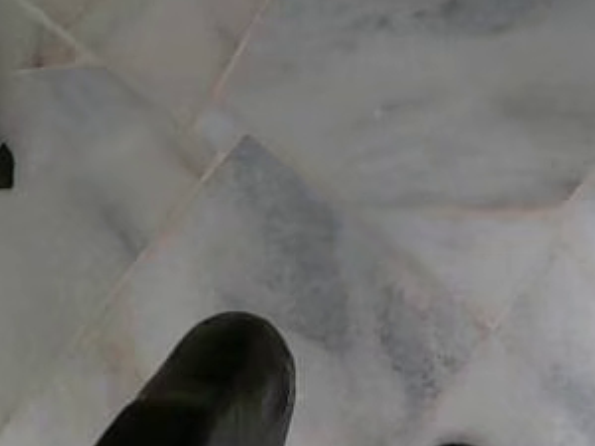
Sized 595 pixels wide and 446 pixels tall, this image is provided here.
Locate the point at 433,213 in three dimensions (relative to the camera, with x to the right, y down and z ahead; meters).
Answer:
(0.106, -0.008, 0.615)

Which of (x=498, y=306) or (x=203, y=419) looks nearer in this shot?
(x=203, y=419)

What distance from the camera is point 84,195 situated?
2.251 ft

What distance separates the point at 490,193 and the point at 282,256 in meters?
0.171

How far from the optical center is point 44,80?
2.320 feet

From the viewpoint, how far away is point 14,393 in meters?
0.681

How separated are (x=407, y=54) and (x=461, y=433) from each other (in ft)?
0.981

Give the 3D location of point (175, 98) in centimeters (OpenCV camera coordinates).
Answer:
(-9.5, -10.0, 67.7)

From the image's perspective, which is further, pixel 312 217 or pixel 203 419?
pixel 312 217

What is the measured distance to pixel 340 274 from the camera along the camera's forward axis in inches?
24.64

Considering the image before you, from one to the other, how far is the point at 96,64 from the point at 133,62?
0.106 feet

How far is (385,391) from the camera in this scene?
1.986 feet

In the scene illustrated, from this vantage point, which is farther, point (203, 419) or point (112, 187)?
point (112, 187)

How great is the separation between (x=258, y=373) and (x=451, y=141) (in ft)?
1.798

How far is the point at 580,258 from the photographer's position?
0.585 metres

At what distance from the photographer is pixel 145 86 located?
0.685 metres

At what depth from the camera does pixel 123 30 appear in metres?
0.696

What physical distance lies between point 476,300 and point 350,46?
0.740 ft

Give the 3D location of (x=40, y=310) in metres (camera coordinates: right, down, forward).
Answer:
(-0.205, 0.072, 0.684)

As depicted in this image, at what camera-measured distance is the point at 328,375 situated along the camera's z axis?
61.8cm

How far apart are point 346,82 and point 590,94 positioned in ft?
0.628
